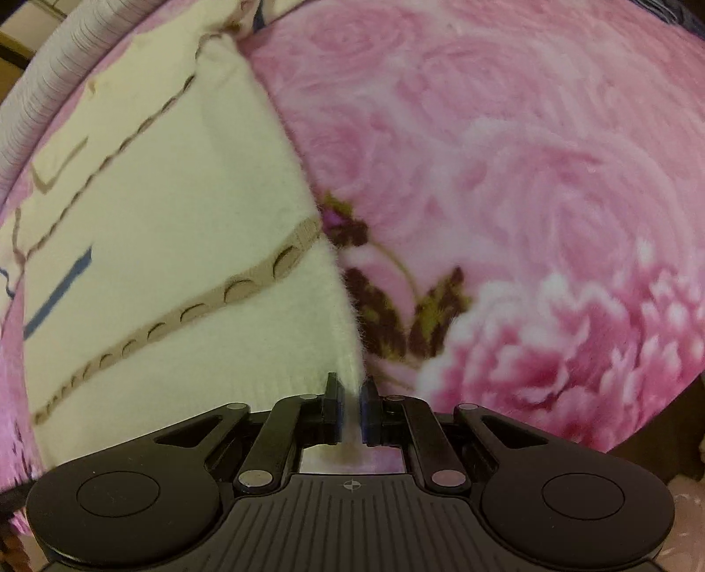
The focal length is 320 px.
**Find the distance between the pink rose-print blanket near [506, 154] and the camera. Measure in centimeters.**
Estimated at 16.0 centimeters.

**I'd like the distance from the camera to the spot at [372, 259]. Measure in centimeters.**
Depth: 17.6 centimeters.

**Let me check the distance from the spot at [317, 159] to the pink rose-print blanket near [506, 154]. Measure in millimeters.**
Looks like 117 millimeters.

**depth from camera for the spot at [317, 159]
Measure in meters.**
The depth is 0.193 meters.

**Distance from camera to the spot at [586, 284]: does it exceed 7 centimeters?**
yes

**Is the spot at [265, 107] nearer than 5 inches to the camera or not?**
no

